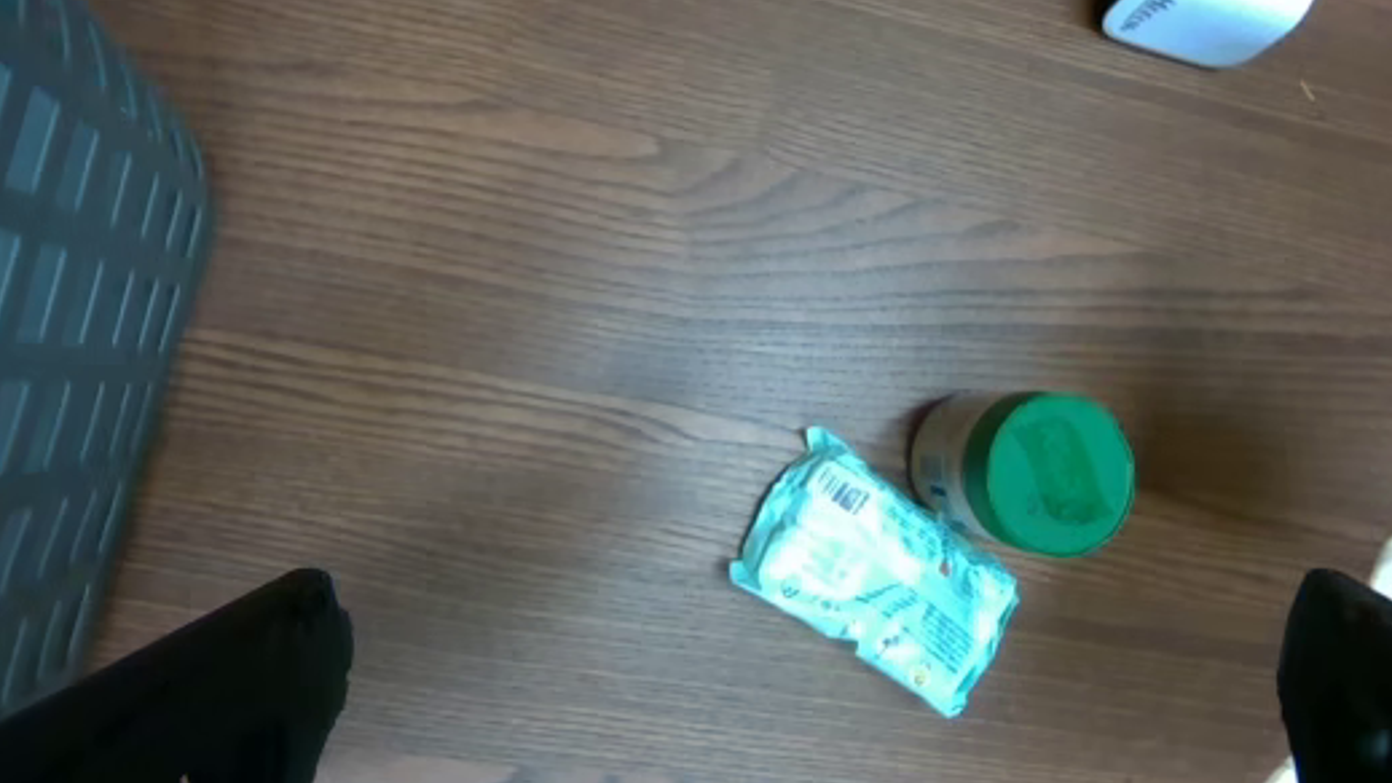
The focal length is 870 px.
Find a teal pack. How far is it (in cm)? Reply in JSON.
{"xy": [856, 564], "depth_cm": 38.8}
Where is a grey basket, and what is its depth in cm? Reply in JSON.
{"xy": [57, 167], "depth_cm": 24.1}
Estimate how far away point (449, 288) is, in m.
0.386
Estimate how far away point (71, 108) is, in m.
0.243
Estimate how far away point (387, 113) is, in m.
0.388
